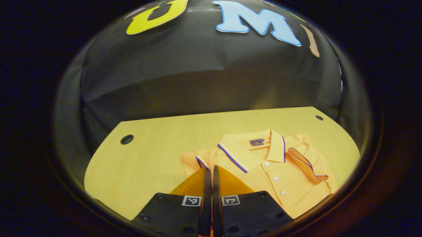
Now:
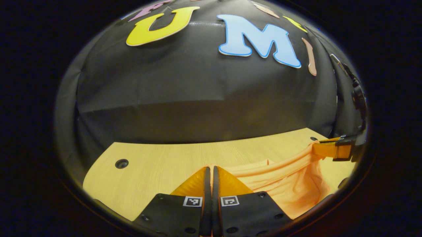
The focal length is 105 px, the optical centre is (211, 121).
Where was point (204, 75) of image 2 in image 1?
[203, 49]
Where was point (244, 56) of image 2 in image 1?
[241, 32]
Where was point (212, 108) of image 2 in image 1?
[213, 79]
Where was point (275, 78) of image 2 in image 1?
[274, 52]
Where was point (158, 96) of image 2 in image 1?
[161, 72]
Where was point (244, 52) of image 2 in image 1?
[241, 30]
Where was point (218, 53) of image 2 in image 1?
[215, 31]
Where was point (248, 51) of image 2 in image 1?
[245, 28]
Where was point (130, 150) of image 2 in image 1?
[135, 126]
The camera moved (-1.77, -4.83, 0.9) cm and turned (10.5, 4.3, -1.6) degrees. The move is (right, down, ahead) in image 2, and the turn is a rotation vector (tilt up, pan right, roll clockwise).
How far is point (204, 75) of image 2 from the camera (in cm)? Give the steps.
In image 1: (203, 49)
Lens distortion: too large to triangulate
Estimated depth ≈ 30.1 cm
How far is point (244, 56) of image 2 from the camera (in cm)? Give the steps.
In image 1: (241, 32)
Lens distortion: too large to triangulate
Estimated depth ≈ 29.0 cm
